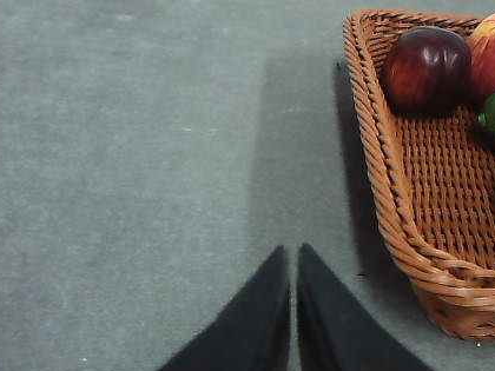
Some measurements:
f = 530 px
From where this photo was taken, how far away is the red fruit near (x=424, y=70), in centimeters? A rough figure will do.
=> Around 37 cm
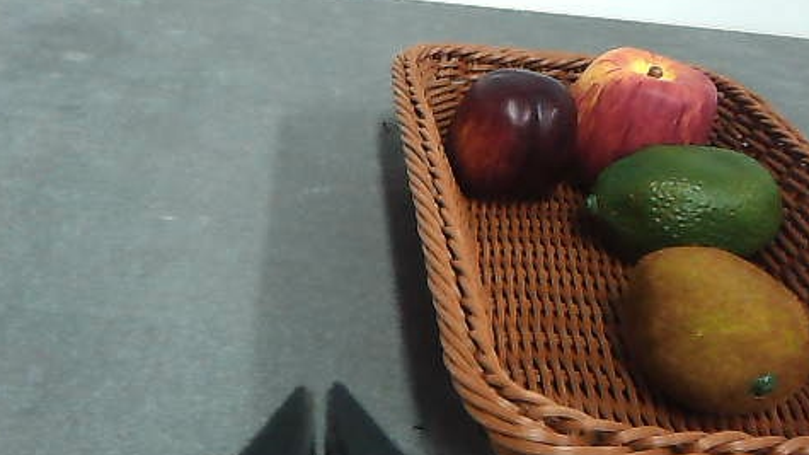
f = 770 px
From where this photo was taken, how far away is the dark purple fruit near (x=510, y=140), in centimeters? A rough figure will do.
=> Around 37 cm
